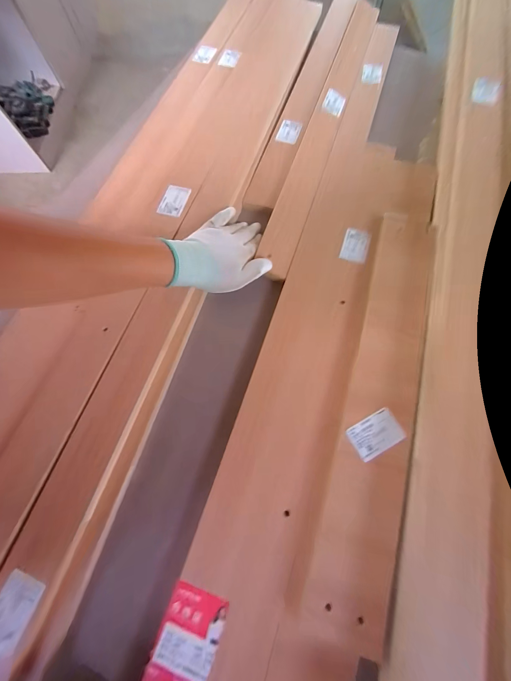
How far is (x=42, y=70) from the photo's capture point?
1425mm

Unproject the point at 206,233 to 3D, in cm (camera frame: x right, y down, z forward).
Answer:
(-7.0, -15.5, 37.9)

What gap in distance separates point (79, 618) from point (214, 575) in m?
0.169

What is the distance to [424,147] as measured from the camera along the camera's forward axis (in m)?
0.533

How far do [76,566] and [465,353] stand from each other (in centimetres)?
63.3

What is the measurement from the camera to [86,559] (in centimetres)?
29.5

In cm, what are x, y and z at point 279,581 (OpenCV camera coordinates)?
(2.6, 25.9, 28.2)

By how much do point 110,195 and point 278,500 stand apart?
1.687ft

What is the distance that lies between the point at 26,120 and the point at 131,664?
2.206m

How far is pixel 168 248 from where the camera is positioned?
1.024 ft

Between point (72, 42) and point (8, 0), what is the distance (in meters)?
0.282

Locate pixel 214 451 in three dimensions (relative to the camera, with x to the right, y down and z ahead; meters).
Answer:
(-0.056, 0.150, 0.357)

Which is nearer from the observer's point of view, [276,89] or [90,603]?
[90,603]

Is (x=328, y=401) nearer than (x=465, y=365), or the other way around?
(x=328, y=401)

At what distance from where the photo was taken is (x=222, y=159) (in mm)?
472

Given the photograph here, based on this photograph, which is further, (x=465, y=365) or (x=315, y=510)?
(x=465, y=365)

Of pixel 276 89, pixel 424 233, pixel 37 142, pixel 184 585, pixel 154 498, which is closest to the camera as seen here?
pixel 184 585

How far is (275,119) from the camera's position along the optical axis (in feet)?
1.710

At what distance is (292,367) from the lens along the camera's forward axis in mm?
369

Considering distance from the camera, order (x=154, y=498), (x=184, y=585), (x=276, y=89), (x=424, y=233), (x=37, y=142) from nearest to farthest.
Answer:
1. (x=184, y=585)
2. (x=154, y=498)
3. (x=424, y=233)
4. (x=276, y=89)
5. (x=37, y=142)

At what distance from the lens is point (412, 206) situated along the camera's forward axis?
0.443 metres

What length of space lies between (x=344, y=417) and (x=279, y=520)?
0.142m

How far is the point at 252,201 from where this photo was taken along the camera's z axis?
0.459m
